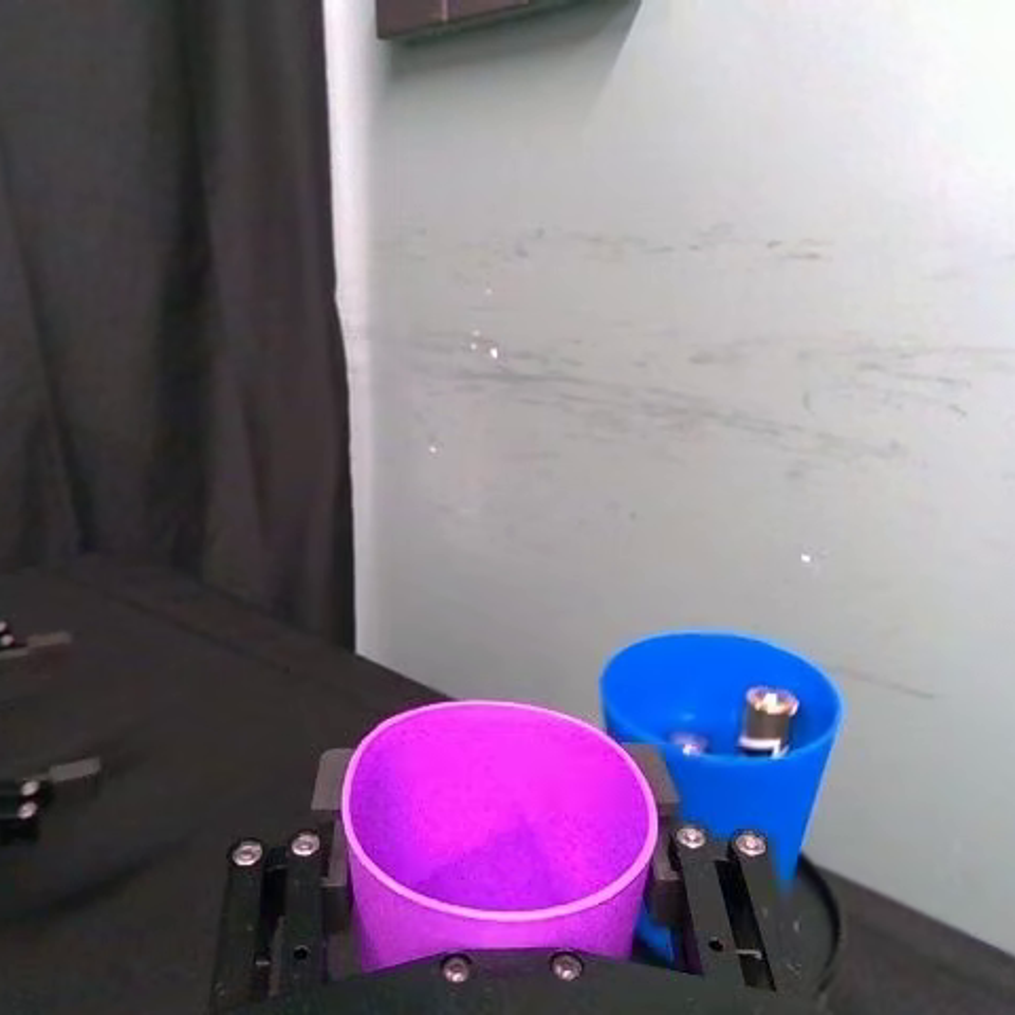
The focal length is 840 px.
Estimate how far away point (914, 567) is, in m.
0.618
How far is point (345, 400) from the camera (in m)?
0.939
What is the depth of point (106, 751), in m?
0.513
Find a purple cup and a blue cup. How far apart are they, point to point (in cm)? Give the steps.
Purple cup: pixel (502, 829), depth: about 16.5 cm
Blue cup: pixel (679, 681), depth: about 25.8 cm
Difference across the image: about 6.4 cm
Depth difference = 25.8 - 16.5 = 9.3 cm
Distance = sqrt(difference across the image^2 + depth difference^2) = sqrt(6.4^2 + 9.3^2) = 11.3 cm
